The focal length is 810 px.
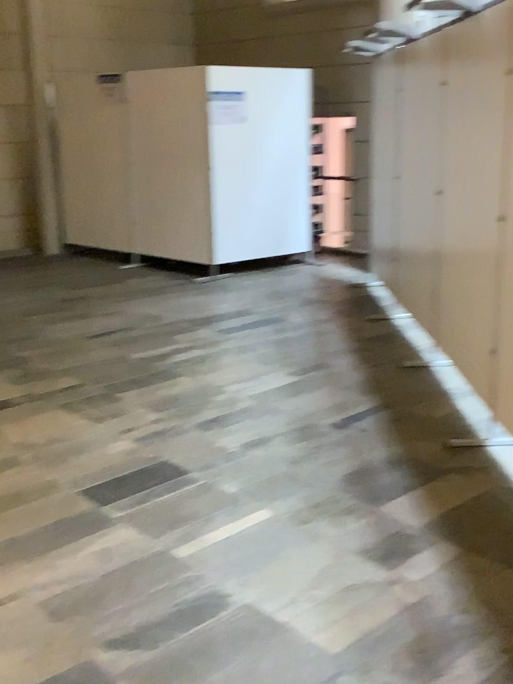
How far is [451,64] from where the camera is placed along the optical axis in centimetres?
412

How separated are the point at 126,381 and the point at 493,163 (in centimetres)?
238

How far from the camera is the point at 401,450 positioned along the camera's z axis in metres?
3.74

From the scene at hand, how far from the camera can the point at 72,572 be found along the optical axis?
2780 mm

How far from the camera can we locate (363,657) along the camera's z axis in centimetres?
233

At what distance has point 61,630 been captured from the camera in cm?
247

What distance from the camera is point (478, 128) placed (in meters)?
3.65

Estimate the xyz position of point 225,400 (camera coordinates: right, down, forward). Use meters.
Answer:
(-0.17, 0.32, 4.41)

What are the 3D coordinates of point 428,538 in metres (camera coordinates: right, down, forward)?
(0.62, 0.71, 2.95)

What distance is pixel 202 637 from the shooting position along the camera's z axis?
7.95 ft

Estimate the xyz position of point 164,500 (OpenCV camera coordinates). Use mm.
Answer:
(-370, 637, 3298)

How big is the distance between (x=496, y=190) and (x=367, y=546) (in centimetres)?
160

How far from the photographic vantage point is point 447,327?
4498mm

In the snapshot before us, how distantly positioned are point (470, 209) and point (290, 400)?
1.38m

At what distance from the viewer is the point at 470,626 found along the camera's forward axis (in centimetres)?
245
